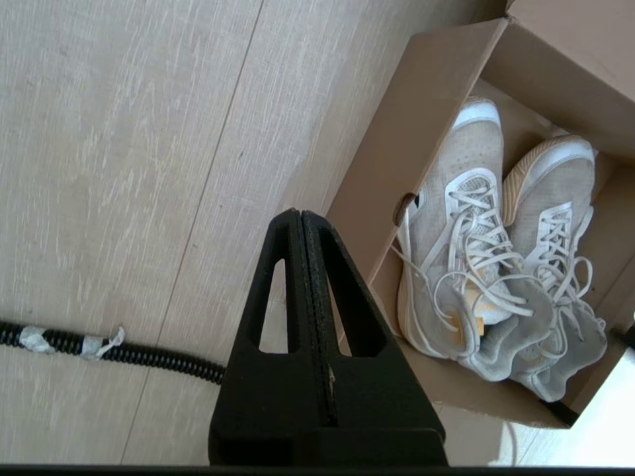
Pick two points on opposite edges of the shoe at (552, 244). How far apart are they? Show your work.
Actual span ~ 26.5 cm
Edge pixels: (547, 140), (560, 397)
Span in pixels = sqrt((560 - 547)**2 + (397 - 140)**2) = 257 px
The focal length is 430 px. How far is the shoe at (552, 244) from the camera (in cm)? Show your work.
Depth = focal length * actual span / span in pixels = 430 * 26.5 / 257 = 44.3 cm
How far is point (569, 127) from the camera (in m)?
0.462
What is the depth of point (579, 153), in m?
0.415
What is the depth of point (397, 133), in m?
0.378
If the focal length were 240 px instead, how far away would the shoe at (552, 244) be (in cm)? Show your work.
Depth = focal length * actual span / span in pixels = 240 * 26.5 / 257 = 24.7 cm
